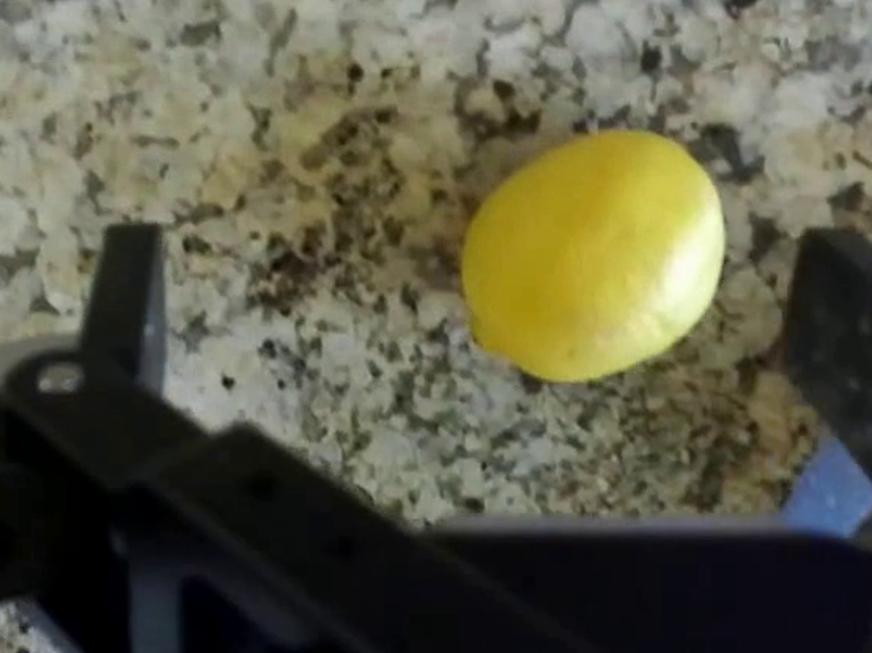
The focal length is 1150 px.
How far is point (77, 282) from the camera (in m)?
0.334
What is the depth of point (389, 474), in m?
0.351
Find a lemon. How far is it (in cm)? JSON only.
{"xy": [597, 233], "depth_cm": 27.4}
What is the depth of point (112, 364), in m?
0.120
